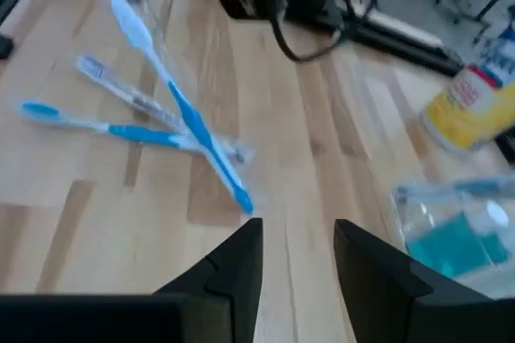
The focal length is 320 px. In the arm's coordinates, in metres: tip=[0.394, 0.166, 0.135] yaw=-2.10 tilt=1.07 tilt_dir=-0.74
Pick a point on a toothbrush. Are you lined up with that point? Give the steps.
Toothbrush: at (130, 23)
Where the gripper would land if it went straight down: (207, 328)
Error right in the picture ≈ -0.091 m
Error up in the picture ≈ 0.145 m
Picture right, in the arm's axes = (cos(yaw), sin(yaw)) = (cos(-2.10), sin(-2.10)) = (-0.505, -0.863)
Picture up, in the arm's axes = (-sin(yaw), cos(yaw)) = (0.863, -0.505)
Move = error right · picture right + error up · picture up = -0.091 · (-0.505, -0.863) + 0.145 · (0.863, -0.505) = (0.171, 0.005) m
Target = tip + move = (0.394, 0.166) + (0.171, 0.005) = (0.565, 0.171) m
Distance to move = √(0.171² + 0.005²) = 0.171 m
Lined up (within 0.02 m)? 0.171 ≥ 0.02, so no
